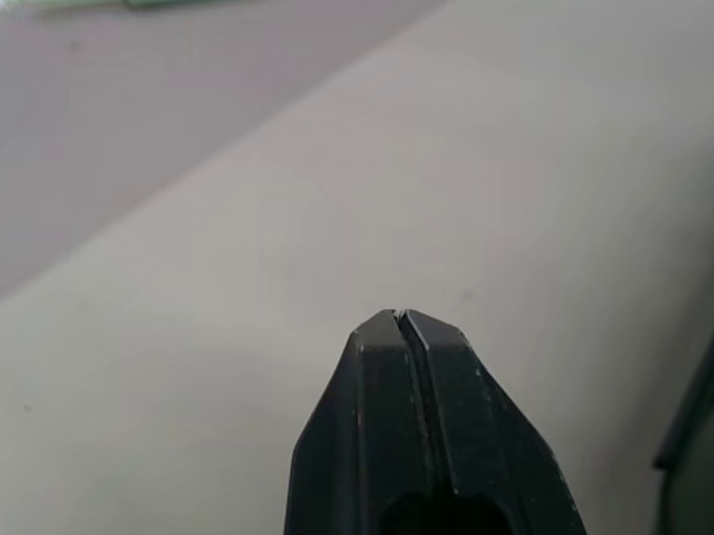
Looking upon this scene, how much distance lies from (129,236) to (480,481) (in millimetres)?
182

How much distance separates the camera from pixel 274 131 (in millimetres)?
262

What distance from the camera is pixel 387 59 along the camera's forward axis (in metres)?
0.309

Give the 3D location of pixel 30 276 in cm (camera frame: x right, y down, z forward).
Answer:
(-11.4, 0.3, 20.0)

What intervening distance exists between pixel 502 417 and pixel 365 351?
1.9cm

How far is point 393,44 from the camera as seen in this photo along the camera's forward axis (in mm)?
325

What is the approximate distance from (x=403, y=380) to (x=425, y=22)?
0.319 m

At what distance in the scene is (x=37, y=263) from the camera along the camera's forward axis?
0.675 feet

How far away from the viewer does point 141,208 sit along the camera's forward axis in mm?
225

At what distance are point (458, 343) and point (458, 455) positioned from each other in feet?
0.060

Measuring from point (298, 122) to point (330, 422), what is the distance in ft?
0.709

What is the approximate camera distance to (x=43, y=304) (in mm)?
186

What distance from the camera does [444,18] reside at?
34.8 cm

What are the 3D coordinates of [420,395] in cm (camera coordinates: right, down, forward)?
(0.8, 1.5, 6.9)

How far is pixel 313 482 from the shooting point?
0.061m

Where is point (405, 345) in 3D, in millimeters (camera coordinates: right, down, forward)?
(6, 10, 77)

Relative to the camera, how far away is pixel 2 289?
0.196 meters
